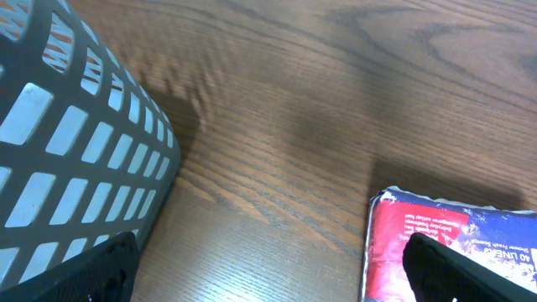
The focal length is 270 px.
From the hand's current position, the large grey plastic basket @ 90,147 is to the left.
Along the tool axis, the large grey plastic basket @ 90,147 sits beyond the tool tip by 6.5 cm.
